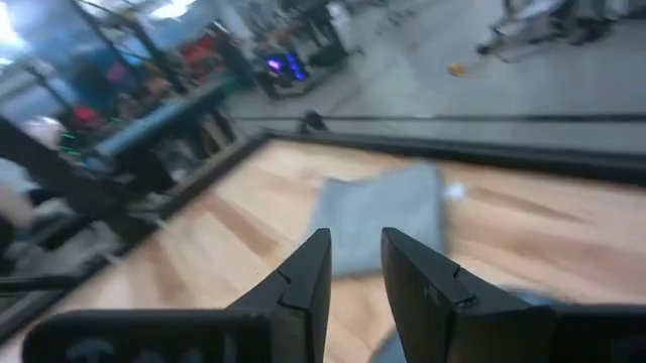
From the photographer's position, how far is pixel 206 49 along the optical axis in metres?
4.808

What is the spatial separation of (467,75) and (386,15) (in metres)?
3.134

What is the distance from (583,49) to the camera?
2101 mm

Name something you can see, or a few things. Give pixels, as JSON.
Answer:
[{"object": "blue cup", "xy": [533, 296]}]

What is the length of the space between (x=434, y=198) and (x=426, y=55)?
3.580 m

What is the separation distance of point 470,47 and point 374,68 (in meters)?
1.229

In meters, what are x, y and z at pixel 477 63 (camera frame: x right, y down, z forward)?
(1.296, -1.010, 2.732)

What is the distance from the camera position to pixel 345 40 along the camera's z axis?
4.996 m

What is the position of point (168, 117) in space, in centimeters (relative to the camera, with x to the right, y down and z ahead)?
(-48.9, -20.6, 102.3)

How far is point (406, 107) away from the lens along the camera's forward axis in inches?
107.86

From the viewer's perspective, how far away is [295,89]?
4819 millimetres

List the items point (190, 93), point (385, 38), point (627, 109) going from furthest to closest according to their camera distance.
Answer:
point (385, 38) > point (627, 109) > point (190, 93)

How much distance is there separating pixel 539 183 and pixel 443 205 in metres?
0.087

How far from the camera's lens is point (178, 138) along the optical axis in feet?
3.460

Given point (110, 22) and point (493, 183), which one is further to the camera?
point (110, 22)

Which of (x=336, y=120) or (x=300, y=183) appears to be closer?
(x=300, y=183)

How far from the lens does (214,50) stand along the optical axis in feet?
15.834

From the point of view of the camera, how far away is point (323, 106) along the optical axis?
149.47 inches
